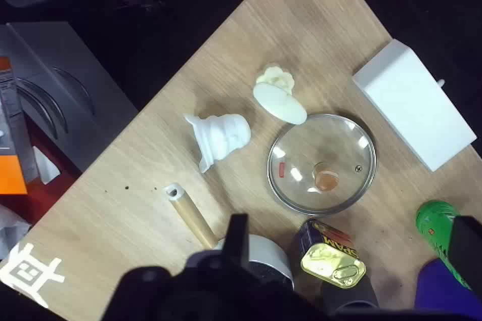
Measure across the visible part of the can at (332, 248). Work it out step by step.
Physical size ≈ 8.5 cm
Opposite edges: (319, 278), (341, 231)
Size in the image = √((341 - 319)² + (278 - 231)²) = 52 px
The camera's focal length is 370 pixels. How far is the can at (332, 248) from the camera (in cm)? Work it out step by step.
Distance from the camera = focal length × physical size / size in the image = 370 × 8.5 / 52 = 60.5 cm
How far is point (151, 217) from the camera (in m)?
0.60
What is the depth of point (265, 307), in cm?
8.8
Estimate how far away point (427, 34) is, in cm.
121.4
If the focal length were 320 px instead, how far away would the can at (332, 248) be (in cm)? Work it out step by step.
Distance from the camera = focal length × physical size / size in the image = 320 × 8.5 / 52 = 52.3 cm
